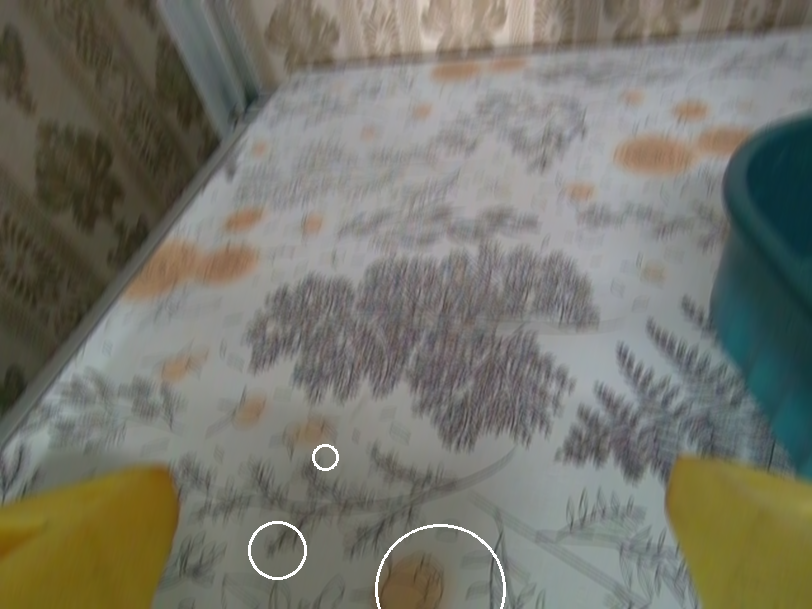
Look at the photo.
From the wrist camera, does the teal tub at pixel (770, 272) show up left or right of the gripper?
Right, as far as I can tell.

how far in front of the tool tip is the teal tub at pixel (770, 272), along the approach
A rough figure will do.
About 5 cm, forward only.

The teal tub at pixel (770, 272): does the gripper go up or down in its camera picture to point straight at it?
Up, as the camera sees it.

